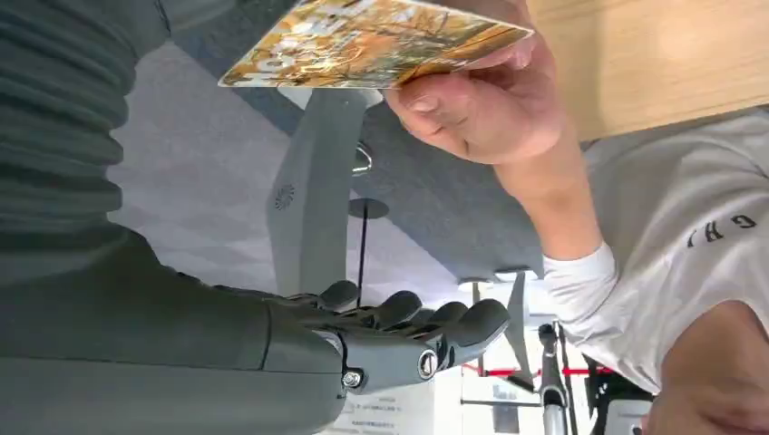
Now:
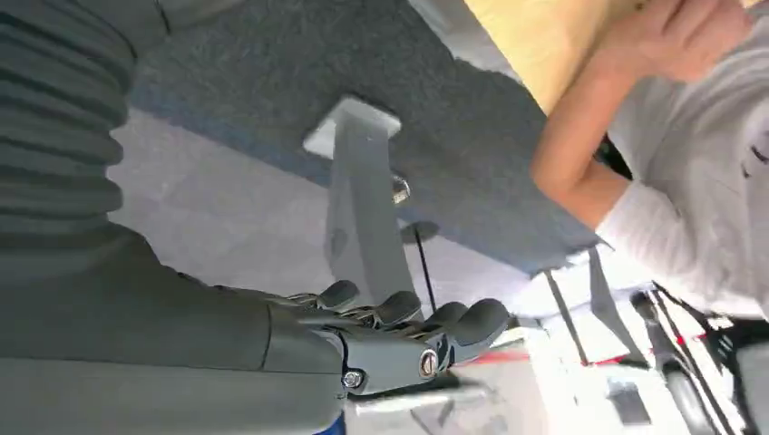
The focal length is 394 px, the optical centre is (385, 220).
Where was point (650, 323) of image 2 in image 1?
[548, 354]
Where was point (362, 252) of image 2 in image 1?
[304, 214]
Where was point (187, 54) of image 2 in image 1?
out of view
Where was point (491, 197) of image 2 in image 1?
[446, 197]
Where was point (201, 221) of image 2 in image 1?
[145, 129]
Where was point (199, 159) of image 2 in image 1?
[161, 63]
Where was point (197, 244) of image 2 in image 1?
[134, 151]
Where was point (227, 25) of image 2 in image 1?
out of view
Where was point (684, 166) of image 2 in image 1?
[628, 231]
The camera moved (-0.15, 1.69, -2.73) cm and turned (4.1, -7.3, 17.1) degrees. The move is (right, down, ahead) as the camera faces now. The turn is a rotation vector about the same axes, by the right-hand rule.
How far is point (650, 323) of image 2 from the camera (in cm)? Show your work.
Match in image 1: (548, 354)
Lens distortion: small
With the camera's turn undone = (548, 354) rotated by (-4.1, 7.3, -17.1) degrees = (655, 329)
Disparity in y = 329 - 323 = 6 px, too small to triangulate
Depth ≈ 161.5 cm
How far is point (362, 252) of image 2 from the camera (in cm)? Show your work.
Match in image 1: (304, 214)
Lens distortion: small
With the camera's turn undone = (304, 214) rotated by (-4.1, 7.3, -17.1) degrees = (360, 258)
Disparity in y = 258 - 252 = 6 px, too small to triangulate
Depth ≈ 122.5 cm
